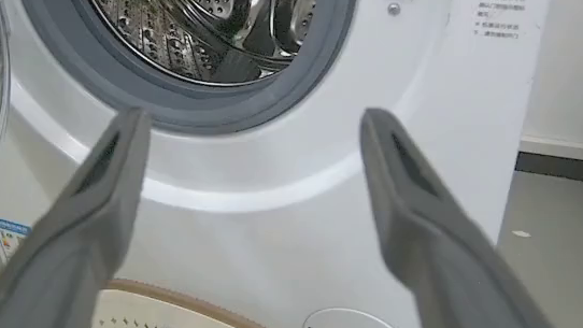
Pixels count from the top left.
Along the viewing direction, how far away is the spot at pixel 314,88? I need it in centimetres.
46.1 cm
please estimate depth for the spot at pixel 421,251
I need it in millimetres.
85 mm
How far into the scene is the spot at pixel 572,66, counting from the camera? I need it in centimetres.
86.6 cm
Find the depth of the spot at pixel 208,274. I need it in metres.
0.606 m
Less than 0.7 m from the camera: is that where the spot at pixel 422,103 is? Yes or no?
Yes
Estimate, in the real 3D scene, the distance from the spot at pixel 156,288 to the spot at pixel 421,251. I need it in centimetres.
53.0 cm
